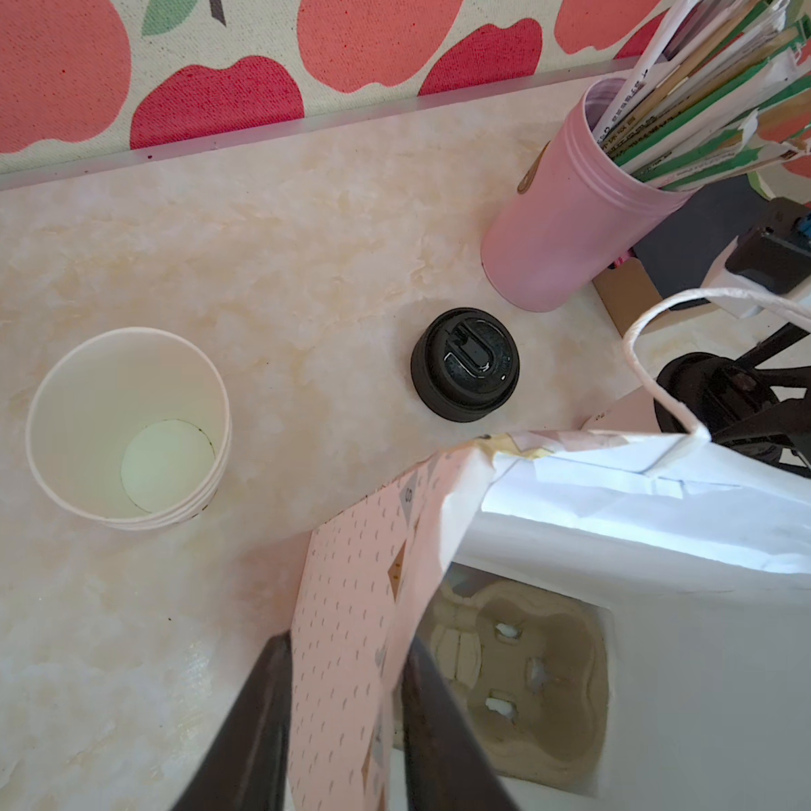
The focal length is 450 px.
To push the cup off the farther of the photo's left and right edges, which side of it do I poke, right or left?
Left.
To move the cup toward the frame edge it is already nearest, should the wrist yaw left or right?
Right.
